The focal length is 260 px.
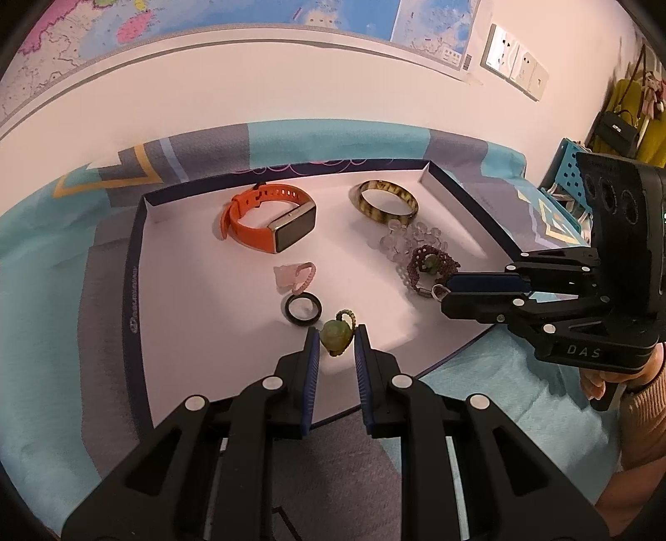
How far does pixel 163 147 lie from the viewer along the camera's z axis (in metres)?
0.189

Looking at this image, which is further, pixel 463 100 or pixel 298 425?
pixel 463 100

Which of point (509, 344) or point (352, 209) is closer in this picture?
point (509, 344)

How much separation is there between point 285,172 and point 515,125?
0.522 m

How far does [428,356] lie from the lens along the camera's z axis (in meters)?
0.147

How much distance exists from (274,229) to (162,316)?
0.092 m

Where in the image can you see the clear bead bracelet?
[410,239]

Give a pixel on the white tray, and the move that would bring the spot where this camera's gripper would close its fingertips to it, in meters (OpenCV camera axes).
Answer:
[187, 300], offset (-0.092, -0.015, 0.010)

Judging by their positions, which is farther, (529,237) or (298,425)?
(529,237)

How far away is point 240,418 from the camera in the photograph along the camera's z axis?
0.061 metres

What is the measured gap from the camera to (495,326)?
0.171m

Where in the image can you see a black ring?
(303, 308)

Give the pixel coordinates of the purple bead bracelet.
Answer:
(431,266)

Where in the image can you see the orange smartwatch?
(271, 223)

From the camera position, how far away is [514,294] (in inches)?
4.80

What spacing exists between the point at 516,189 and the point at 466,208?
0.780 feet

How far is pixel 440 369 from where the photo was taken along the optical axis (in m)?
0.144

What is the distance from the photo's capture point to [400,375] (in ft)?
0.263

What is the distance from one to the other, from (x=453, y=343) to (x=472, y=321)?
0.095 ft

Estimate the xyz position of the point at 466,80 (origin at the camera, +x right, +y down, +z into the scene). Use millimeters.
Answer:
(204, -291, 276)

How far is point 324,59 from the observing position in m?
0.204

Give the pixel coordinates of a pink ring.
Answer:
(294, 278)

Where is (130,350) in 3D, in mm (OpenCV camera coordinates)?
(-100, 40, 91)
